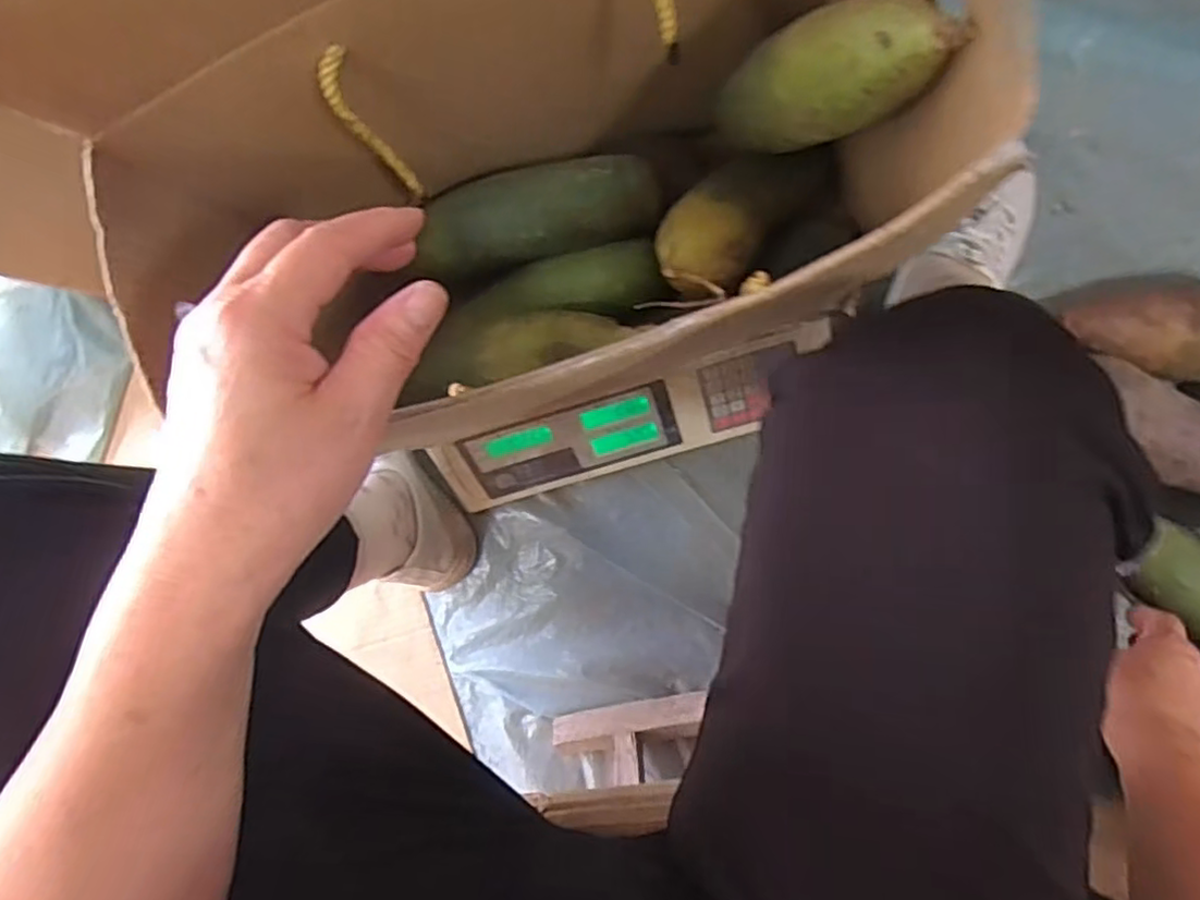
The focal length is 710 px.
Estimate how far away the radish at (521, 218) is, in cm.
44.0
